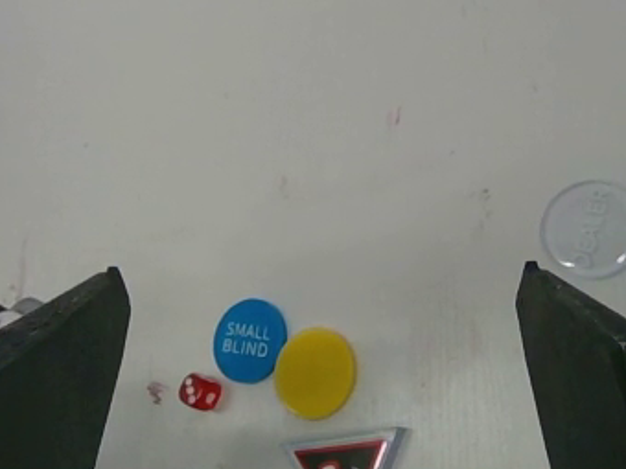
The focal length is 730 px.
### What's the depth to the blue disc seen at (249, 343)?
Maybe 436 mm.

### Measure the blue disc seen at (249, 343) to point (429, 177), straight line.
Looks like 144 mm.

### what is distance between point (282, 223) and point (400, 30)
Around 144 mm.

